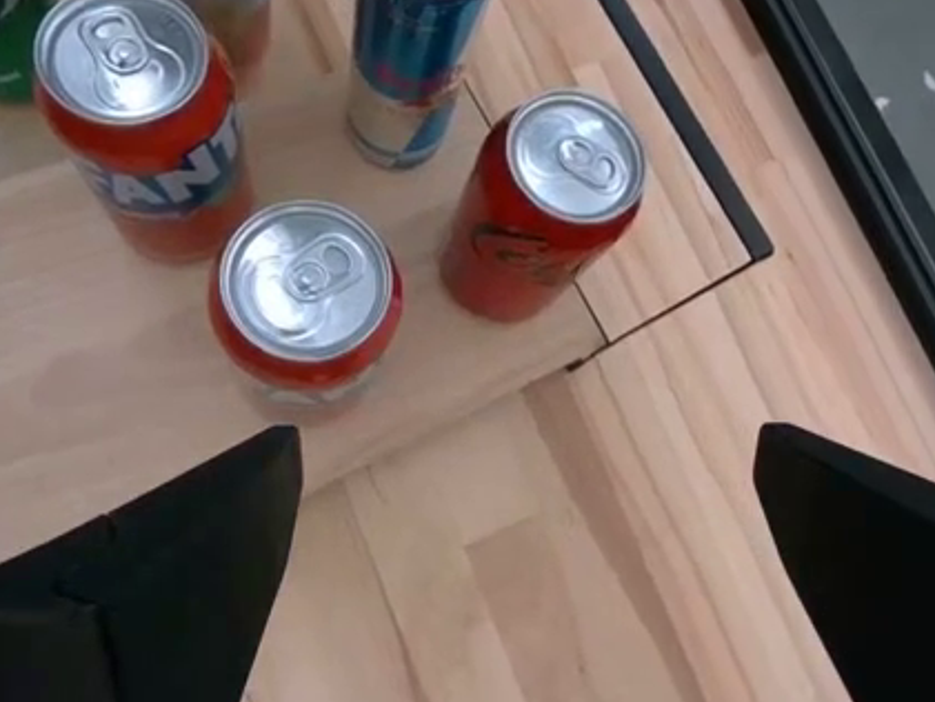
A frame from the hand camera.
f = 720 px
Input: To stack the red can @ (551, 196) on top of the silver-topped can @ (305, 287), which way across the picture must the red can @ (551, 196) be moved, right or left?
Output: left
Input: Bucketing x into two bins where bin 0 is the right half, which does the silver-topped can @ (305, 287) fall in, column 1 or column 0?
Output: column 1
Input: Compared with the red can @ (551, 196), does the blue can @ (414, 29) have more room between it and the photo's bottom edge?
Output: yes
